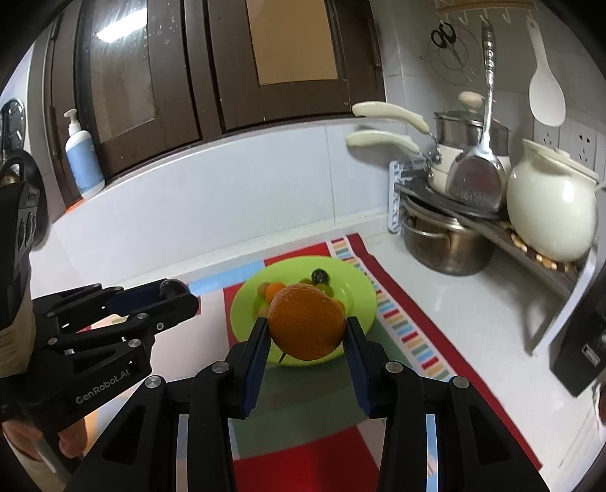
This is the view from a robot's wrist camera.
Give an estimate of the distance between the surface at (199, 228) and the orange seen at (307, 322). (in cm) No need to be exact.
=> 36
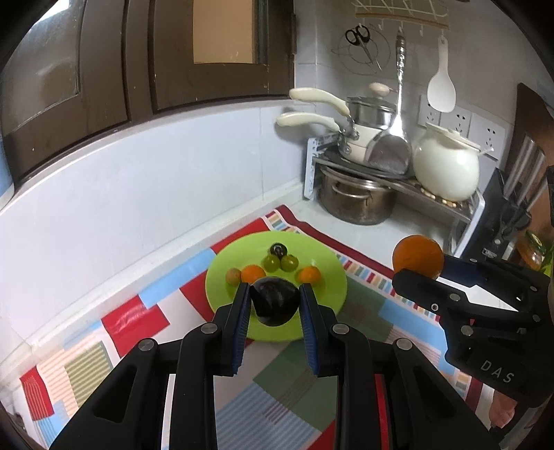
Give an estimate of the distance between the patchwork mat seen at (277, 391) and the dark fruit seen at (275, 301). (in cm) No need to be exact.
=> 18
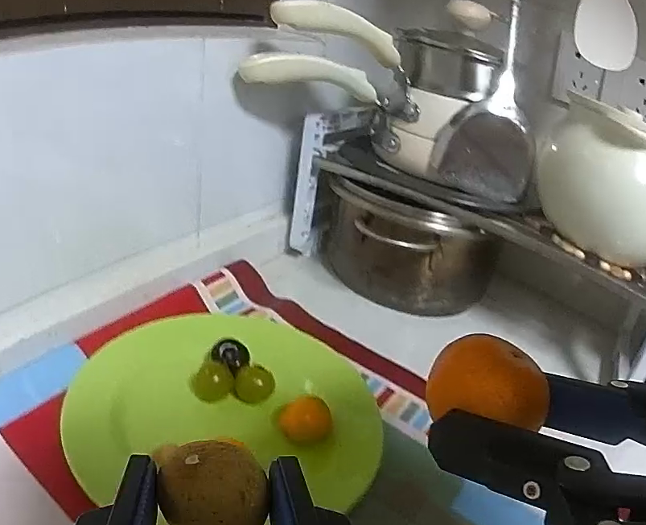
Give an estimate of the distance between the small orange citrus seen at (305, 420) and the lime green plate seen at (106, 411). (in cm) No need to be exact.
=> 14
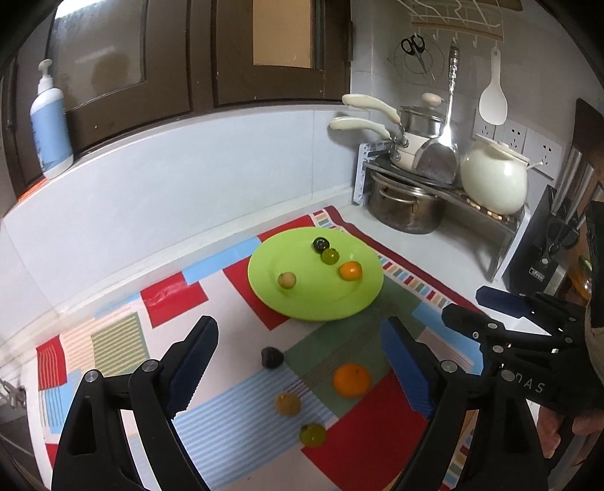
Give an estimate of the distance between the brown fruit seen at (287, 403) and the green fruit seen at (312, 433). (in cm) No need to be exact.
=> 4
